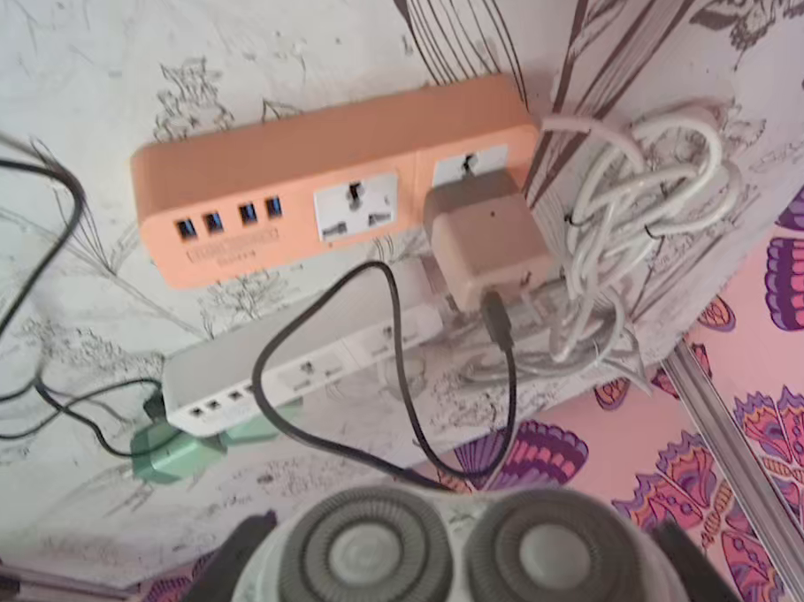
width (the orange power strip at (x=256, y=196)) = 2.2 inches
